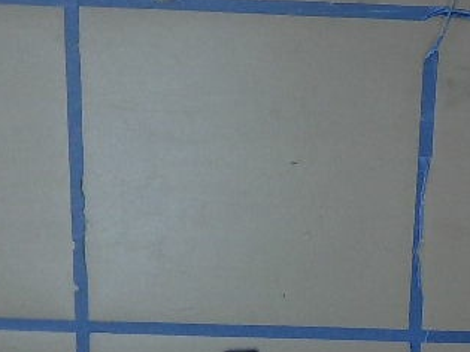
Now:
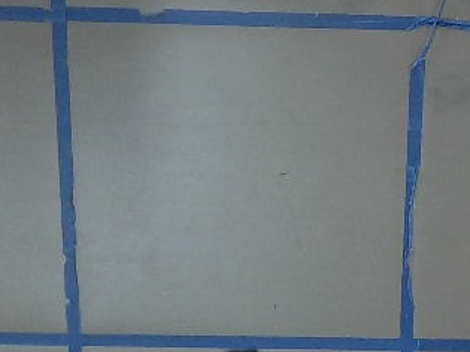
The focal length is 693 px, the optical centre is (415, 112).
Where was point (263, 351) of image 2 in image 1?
[270, 343]
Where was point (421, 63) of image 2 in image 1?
[435, 53]
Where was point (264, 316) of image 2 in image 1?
[273, 306]
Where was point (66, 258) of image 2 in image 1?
[75, 245]
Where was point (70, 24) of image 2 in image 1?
[82, 9]
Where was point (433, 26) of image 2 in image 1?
[447, 16]
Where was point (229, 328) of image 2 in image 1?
[237, 317]
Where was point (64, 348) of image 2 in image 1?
[72, 334]
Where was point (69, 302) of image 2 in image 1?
[77, 288]
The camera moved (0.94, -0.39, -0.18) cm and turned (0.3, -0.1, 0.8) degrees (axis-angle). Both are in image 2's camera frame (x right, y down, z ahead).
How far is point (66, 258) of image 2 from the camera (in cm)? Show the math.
Same point in image 1: (75, 245)
Lens distortion: small
With the camera's turn undone = (75, 245) rotated by (-0.3, 0.1, -0.8) degrees = (78, 253)
Shift in x = 78 − 66 = 12 px
Pixels from centre = 78 − 415 = -337 px
Depth = (focal length × move right − pixels from centre × move ahead) ÷ shift = (693 × 0.94 − (-337) × (-0.18)) ÷ 12 = (651.42 − 60.66) ÷ 12 = 590.76 ÷ 12 = 49.2 cm
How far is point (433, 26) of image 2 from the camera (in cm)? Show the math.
Same point in image 1: (447, 16)
Lens distortion: small
With the camera's turn undone = (447, 16) rotated by (-0.3, 0.1, -0.8) degrees = (447, 19)
Shift in x = 447 − 433 = 14 px
Pixels from centre = 447 − 415 = 32 px
Depth = (focal length × move right − pixels from centre × move ahead) ÷ shift = (693 × 0.94 − 32 × (-0.18)) ÷ 14 = (651.42 − (-5.76)) ÷ 14 = 657.18 ÷ 14 = 46.9 cm
